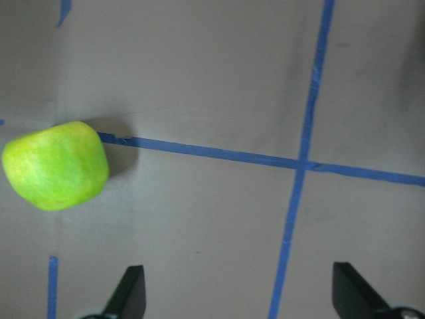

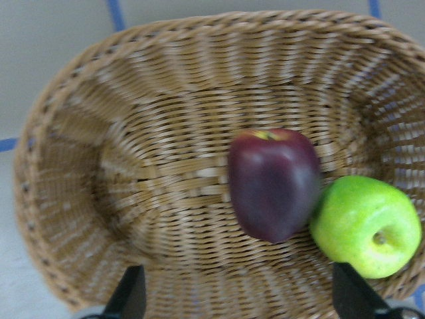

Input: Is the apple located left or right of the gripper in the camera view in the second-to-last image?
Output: Left
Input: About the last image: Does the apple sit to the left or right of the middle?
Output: Right
